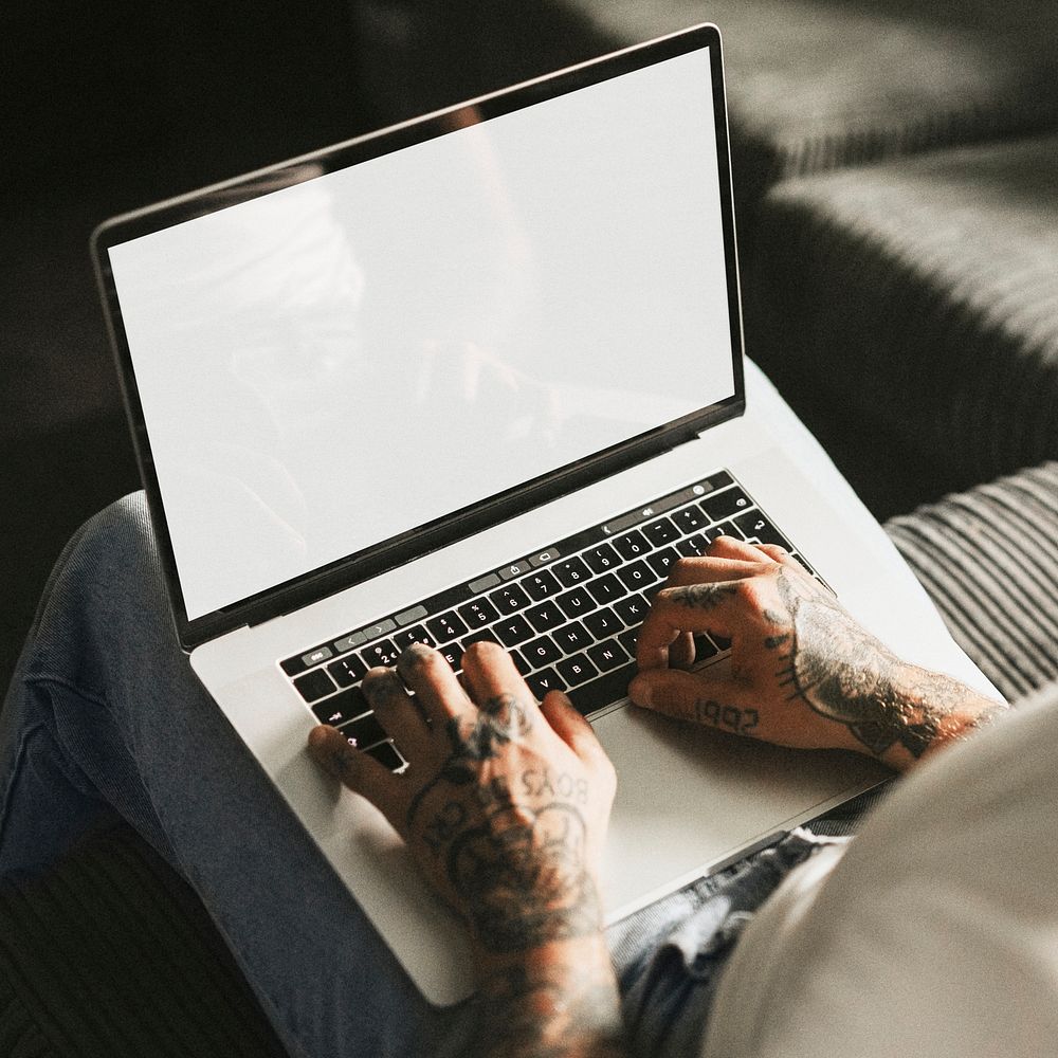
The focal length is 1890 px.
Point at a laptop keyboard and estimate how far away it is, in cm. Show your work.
Pixel: (542, 610)
Endpoints: (309, 708), (770, 522)
Span in the image = √((770 − 309)² + (708 − 522)²) = 497 px
Actual span ≈ 26.2 cm
Distance from the camera = focal length × actual span / span in the image = 1890 × 26.2 / 497 = 99.6 cm
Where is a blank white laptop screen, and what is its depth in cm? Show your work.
Pixel: (426, 328)
Endpoints: (156, 463), (718, 180)
Span in the image = √((718 − 156)² + (463 − 180)²) = 629 px
Actual span ≈ 32.2 cm
Distance from the camera = focal length × actual span / span in the image = 1890 × 32.2 / 629 = 96.8 cm
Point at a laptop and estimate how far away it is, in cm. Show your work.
Pixel: (486, 455)
Endpoints: (360, 144), (663, 892)
Span in the image = √((663 − 360)² + (892 − 144)²) = 807 px
Actual span ≈ 41.4 cm
Distance from the camera = focal length × actual span / span in the image = 1890 × 41.4 / 807 = 97.0 cm
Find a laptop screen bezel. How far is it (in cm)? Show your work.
Pixel: (478, 511)
Endpoints: (161, 537), (722, 93)
Span in the image = √((722 − 161)² + (537 − 93)²) = 715 px
Actual span ≈ 36.3 cm
Distance from the camera = focal length × actual span / span in the image = 1890 × 36.3 / 715 = 96.0 cm
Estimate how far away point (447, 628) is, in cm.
98.6
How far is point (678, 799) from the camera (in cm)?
93.1
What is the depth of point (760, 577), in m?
0.956
